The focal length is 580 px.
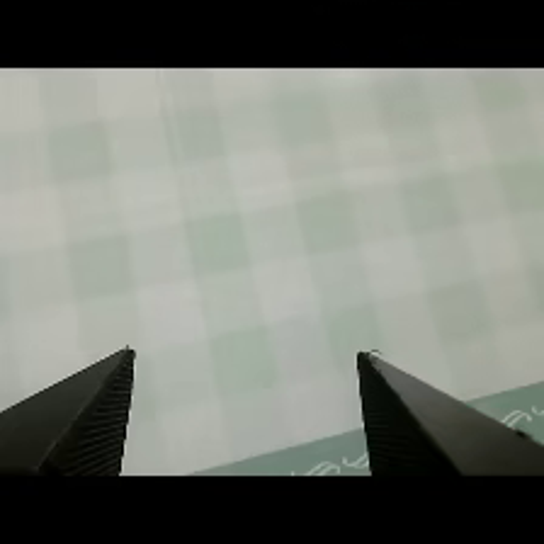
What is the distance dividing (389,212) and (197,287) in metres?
0.143

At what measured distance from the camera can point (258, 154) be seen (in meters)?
0.397

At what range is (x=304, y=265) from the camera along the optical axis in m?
0.389

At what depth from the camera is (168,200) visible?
383mm

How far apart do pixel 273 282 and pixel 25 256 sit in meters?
0.157

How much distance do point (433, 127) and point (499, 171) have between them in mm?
57

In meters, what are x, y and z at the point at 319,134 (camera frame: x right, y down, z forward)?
(0.046, -0.102, 0.406)

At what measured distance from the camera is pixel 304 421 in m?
0.371

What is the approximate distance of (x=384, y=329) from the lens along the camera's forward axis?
0.389 metres

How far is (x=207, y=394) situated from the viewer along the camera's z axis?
36.5cm

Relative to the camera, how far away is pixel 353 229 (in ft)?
1.306

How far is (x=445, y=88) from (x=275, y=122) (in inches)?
5.17

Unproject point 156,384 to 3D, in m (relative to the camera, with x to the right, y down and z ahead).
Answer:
(-0.060, 0.064, 0.362)

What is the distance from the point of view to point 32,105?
0.379 meters

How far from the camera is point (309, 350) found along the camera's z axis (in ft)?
1.245

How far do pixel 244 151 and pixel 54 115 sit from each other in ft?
0.413

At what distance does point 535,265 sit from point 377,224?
0.389 ft

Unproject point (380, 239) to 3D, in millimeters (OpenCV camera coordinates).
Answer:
(87, -29, 400)
